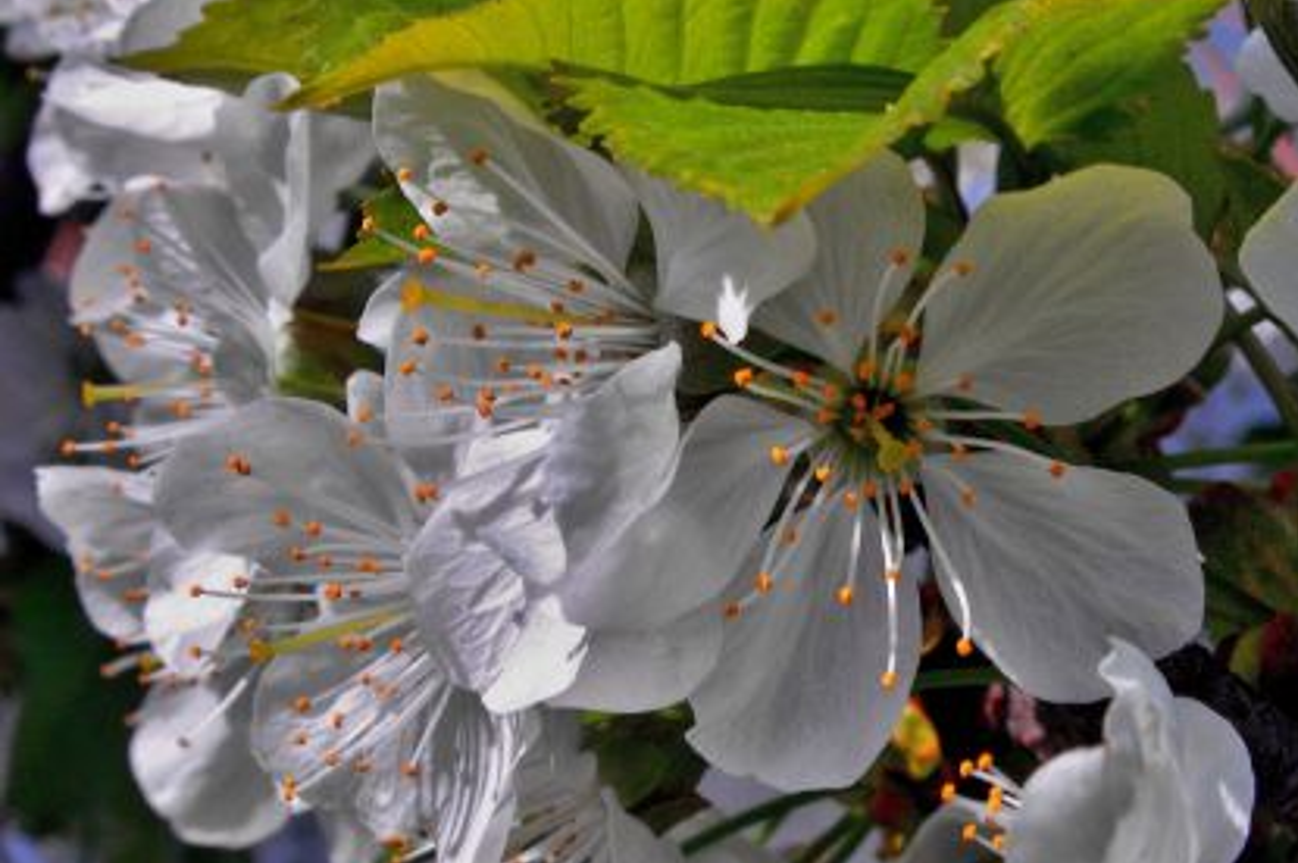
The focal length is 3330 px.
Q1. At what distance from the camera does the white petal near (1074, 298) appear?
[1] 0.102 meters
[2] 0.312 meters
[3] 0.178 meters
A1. [3] 0.178 meters

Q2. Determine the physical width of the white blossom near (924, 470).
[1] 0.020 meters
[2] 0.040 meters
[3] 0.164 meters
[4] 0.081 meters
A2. [2] 0.040 meters

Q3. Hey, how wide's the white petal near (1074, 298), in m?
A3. 0.012 meters.

